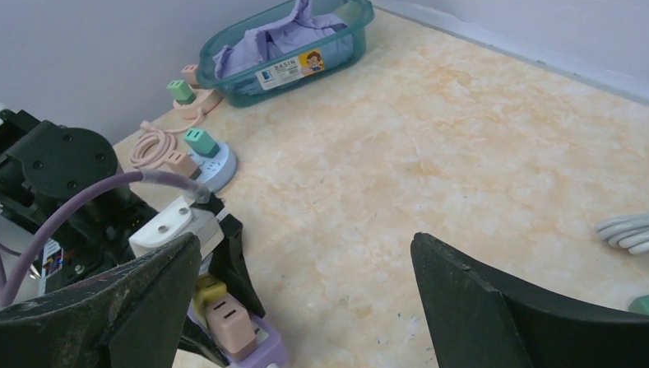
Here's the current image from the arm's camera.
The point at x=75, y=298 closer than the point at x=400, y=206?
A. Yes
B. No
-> A
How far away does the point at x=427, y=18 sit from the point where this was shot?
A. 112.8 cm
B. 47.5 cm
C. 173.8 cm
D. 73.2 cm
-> D
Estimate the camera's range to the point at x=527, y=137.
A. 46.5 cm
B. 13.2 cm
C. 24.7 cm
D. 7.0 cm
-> A
